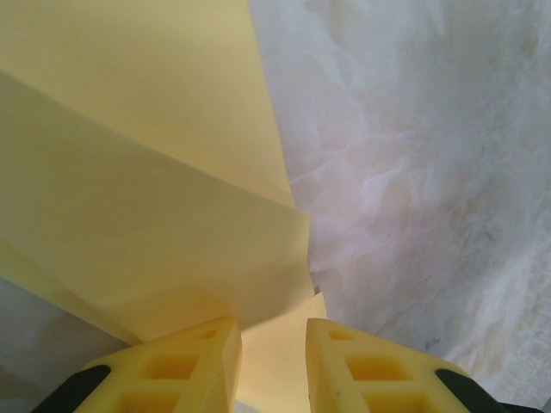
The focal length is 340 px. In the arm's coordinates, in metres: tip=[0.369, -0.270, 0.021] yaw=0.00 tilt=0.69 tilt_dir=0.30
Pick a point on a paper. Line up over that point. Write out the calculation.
Paper: at (272, 380)
Spot straight below the gripper: (261, 323)
Offset right in the image ≈ 0.005 m
Offset up in the image ≈ -0.023 m
Image right, in the arm's axes = (cos(yaw), sin(yaw)) = (cos(0.00), sin(0.00)) = (1.000, 0.000)
Image up, in the arm's axes = (-sin(yaw), cos(yaw)) = (0.000, 1.000)
Move = offset right × image right + offset up × image up = 0.005 × (1.000, 0.000) + (-0.023) × (0.000, 1.000) = (0.005, -0.023) m
New position = tip + move = (0.369, -0.270) + (0.005, -0.023) = (0.374, -0.293) m
Length of the move = √(0.005² + (-0.023)²) = 0.024 m
Lined up already (within 0.02 m)? 0.024 ≥ 0.02, so no
